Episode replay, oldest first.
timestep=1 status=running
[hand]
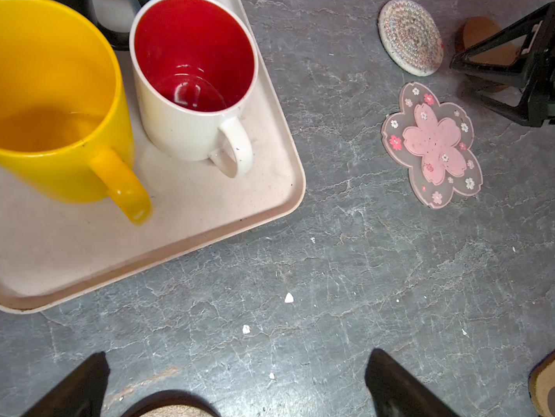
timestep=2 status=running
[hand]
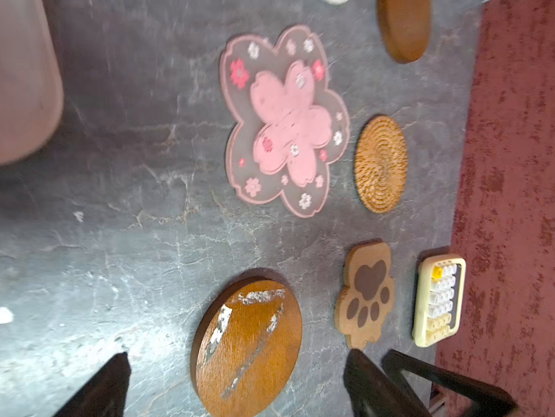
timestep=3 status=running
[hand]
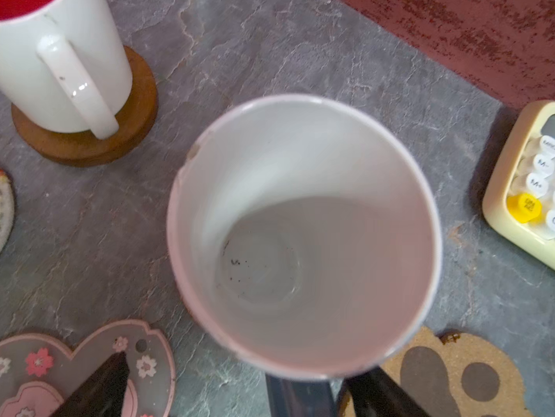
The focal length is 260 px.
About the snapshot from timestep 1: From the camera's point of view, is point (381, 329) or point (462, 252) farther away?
point (462, 252)
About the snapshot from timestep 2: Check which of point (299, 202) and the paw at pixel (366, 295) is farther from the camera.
paw at pixel (366, 295)
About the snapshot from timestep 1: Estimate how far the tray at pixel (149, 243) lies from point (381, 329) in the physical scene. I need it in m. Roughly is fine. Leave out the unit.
0.24
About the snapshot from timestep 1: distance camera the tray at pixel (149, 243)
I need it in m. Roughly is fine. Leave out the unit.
0.20
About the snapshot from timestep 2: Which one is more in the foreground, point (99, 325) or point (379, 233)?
point (99, 325)
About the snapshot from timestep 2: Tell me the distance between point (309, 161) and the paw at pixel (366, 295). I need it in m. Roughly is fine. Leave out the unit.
0.17
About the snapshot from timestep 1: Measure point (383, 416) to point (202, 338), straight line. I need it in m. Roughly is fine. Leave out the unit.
0.16
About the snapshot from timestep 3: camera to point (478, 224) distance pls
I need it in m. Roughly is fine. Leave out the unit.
0.23
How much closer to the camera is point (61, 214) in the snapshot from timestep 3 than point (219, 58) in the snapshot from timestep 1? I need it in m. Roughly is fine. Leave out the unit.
0.05
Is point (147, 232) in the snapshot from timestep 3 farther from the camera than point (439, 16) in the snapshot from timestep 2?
no
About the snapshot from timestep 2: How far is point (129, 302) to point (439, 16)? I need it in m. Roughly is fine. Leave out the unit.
0.51
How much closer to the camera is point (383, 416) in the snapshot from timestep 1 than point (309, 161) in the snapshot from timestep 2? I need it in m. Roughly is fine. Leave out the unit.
0.17
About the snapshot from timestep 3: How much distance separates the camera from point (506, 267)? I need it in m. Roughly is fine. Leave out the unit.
0.22
